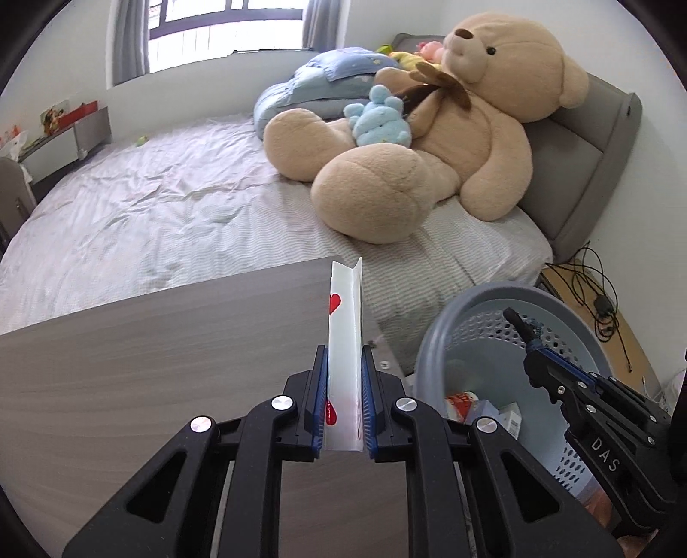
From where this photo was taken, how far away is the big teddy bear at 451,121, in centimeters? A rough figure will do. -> 60 cm
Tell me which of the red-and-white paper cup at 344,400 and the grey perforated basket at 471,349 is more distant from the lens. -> The grey perforated basket
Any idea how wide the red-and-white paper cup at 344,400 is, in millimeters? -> 15 mm
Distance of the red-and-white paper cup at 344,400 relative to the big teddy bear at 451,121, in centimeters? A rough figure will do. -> 79 cm
